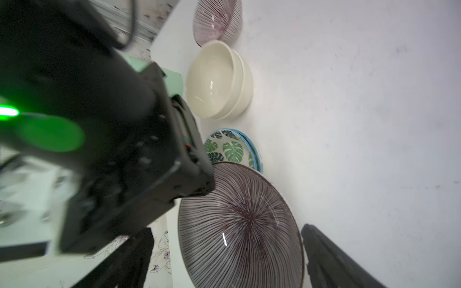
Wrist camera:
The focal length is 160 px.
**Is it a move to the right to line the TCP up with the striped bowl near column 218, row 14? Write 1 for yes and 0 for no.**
0

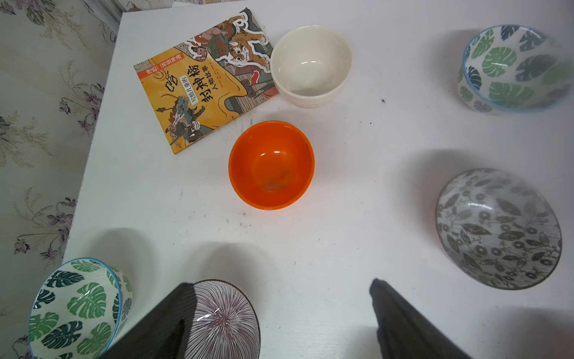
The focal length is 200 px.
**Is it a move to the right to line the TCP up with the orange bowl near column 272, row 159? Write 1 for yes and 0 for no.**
0

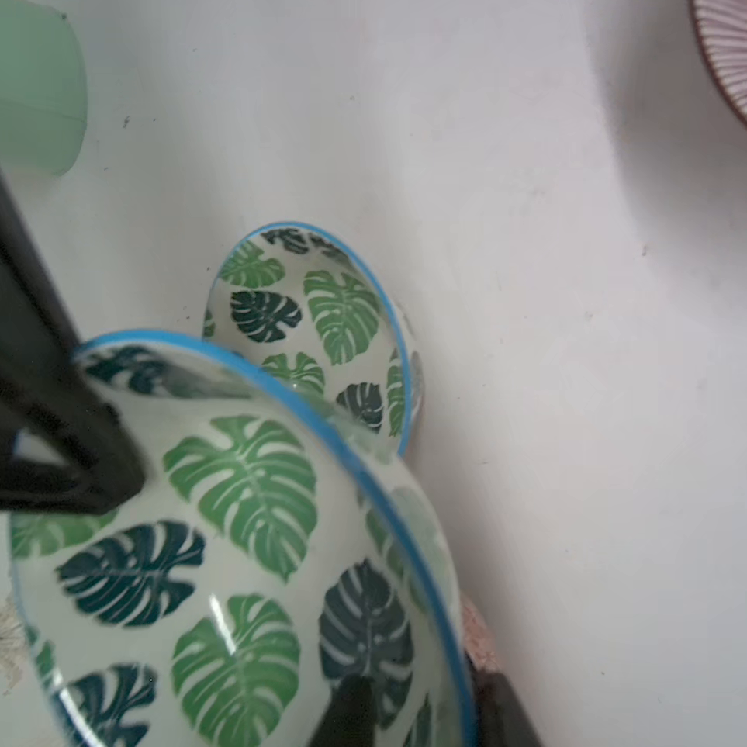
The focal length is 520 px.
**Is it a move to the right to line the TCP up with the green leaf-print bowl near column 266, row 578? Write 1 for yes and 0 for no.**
0

